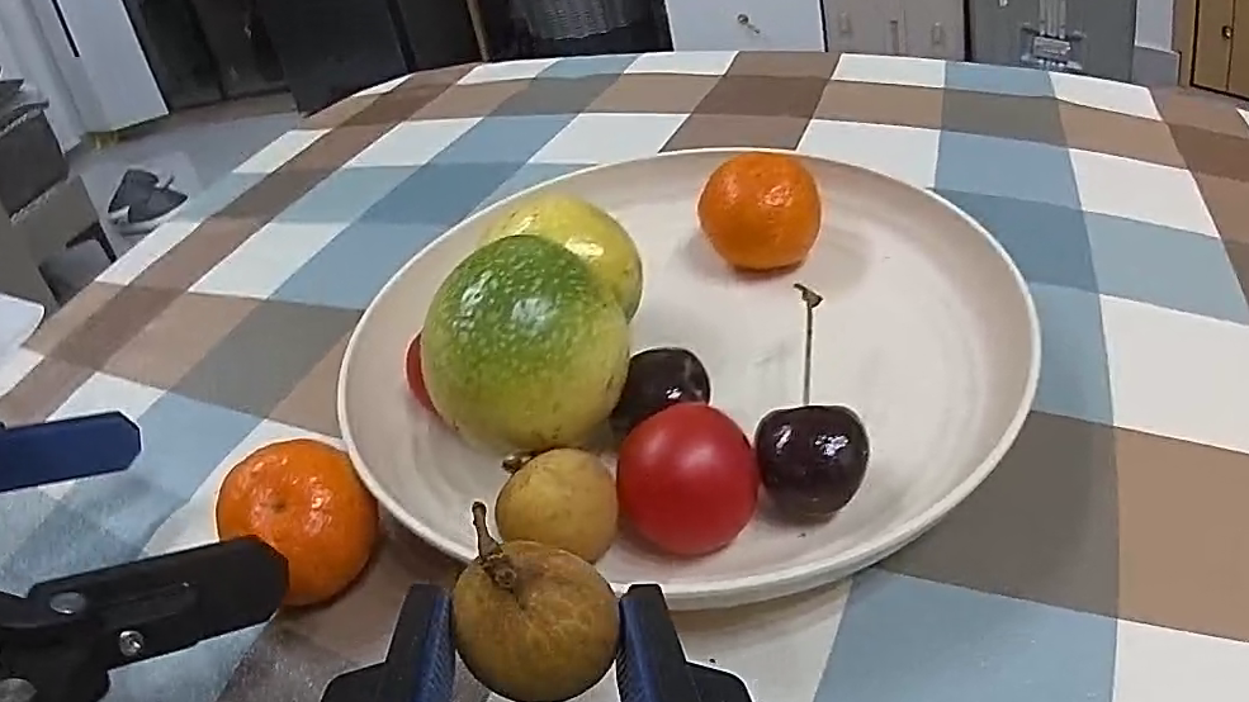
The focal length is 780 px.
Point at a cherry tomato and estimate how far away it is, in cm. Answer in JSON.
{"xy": [687, 484], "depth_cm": 15.9}
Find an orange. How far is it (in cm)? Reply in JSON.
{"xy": [301, 496], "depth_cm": 17.8}
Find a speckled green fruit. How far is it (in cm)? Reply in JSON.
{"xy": [526, 341], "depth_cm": 16.4}
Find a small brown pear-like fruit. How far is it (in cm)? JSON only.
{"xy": [533, 610], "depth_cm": 10.9}
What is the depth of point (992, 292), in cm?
19.2
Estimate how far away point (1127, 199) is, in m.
0.24
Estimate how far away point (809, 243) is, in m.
0.24
